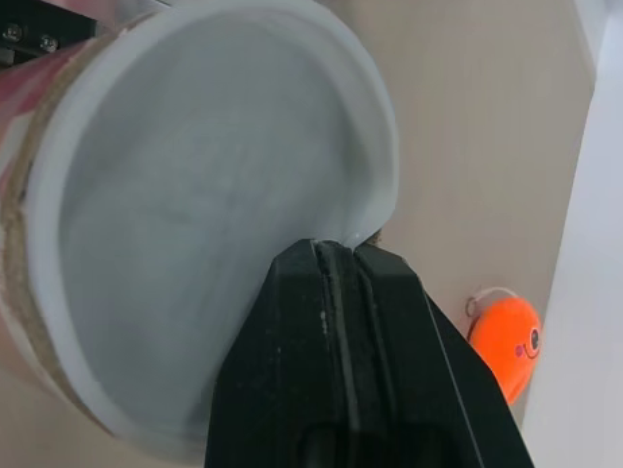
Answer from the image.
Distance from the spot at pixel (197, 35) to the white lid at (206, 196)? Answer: ~1.1 inches
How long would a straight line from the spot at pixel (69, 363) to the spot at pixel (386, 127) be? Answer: ~2.7 inches
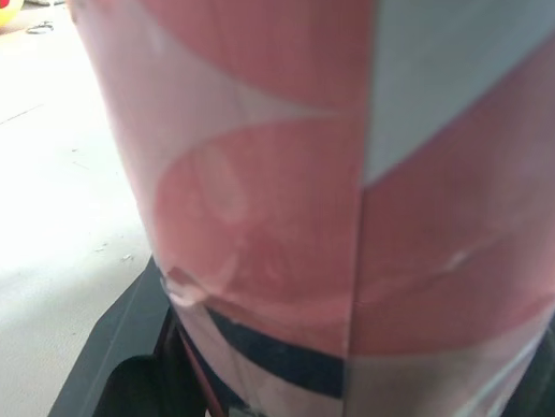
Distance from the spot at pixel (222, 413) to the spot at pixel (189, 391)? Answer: ~0.3 inches
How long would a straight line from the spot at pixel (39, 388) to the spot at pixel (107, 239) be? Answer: ~1.9 inches
